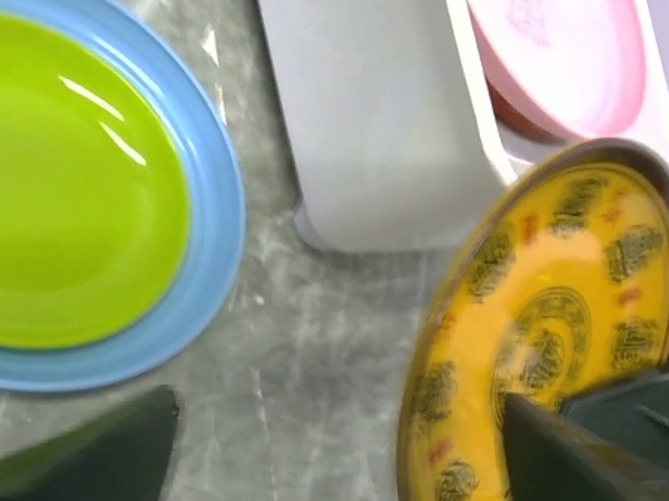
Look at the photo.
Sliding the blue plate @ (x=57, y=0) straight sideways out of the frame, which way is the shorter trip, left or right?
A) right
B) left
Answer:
B
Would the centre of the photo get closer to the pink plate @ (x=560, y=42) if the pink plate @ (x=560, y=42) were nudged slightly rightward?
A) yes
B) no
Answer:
B
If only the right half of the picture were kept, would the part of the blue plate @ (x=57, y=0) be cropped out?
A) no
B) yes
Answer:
B
